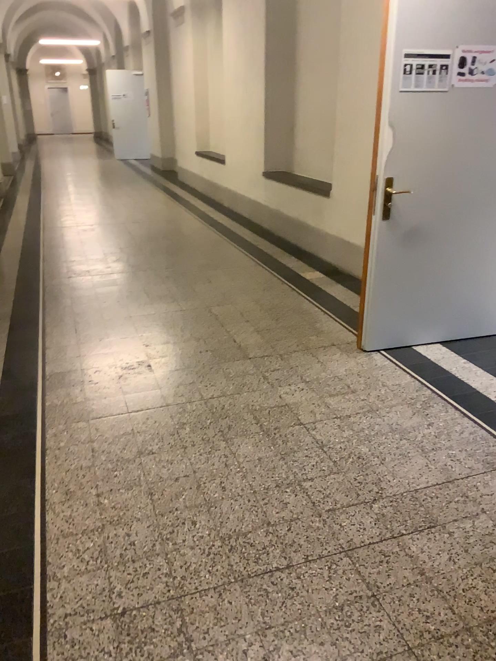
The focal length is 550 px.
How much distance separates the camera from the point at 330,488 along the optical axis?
2.25 m

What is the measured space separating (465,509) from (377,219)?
5.58ft

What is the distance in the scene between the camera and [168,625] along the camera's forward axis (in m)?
1.67

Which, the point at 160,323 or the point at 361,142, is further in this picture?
the point at 361,142

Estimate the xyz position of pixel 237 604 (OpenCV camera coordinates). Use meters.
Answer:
(-0.03, 0.89, 1.73)

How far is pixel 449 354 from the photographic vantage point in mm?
3428

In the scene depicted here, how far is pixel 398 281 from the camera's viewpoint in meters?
3.39

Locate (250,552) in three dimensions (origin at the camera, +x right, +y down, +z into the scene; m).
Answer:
(0.01, 0.80, 1.93)

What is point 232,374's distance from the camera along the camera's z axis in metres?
3.20

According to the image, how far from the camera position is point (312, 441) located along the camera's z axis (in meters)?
2.57

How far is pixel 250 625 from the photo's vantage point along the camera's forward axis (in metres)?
1.66

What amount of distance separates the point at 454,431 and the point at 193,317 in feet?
6.70

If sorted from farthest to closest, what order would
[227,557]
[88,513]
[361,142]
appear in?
1. [361,142]
2. [88,513]
3. [227,557]

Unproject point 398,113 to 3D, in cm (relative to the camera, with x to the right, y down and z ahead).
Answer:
(82, -114, 298)

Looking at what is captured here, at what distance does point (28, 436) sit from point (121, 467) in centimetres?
54

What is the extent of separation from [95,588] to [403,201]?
2.51 meters

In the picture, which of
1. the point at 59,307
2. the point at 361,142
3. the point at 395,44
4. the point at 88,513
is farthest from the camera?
the point at 361,142

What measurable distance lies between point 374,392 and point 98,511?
159 centimetres

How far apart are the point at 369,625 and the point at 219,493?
2.53 feet

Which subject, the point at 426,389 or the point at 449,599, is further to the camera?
the point at 426,389

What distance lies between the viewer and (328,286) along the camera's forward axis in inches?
181

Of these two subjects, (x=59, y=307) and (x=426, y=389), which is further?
(x=59, y=307)

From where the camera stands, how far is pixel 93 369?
128 inches
